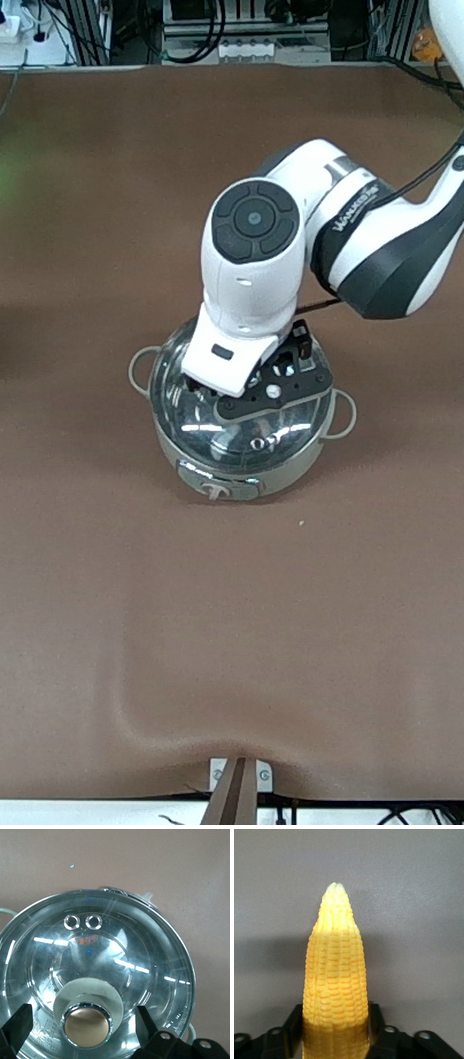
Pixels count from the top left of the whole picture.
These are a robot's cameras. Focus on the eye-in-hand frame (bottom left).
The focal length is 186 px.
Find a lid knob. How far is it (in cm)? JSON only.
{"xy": [87, 1022], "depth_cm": 15.0}
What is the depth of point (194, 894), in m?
0.320
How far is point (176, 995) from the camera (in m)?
0.213
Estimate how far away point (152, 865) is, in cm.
31.1
